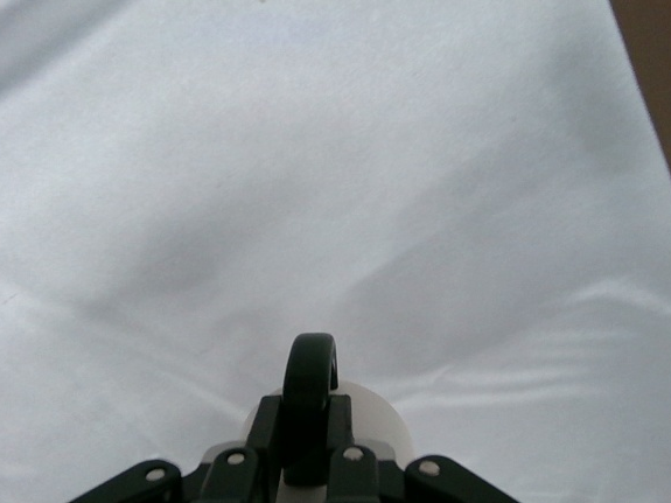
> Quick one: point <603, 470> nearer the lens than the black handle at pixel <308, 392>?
no
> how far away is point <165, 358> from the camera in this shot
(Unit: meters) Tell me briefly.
The camera is separated from point <165, 358> by 0.31 m.
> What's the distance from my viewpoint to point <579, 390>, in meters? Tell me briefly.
In camera coordinates, point <579, 390> has a depth of 0.32 m.
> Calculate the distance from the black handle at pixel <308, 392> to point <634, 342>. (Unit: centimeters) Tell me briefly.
As the crow flies, the black handle at pixel <308, 392> to point <634, 342> is 26 cm.
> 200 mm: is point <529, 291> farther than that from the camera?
yes
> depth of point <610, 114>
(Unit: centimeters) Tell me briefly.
In this image, the depth of point <610, 114> is roughly 25 cm.
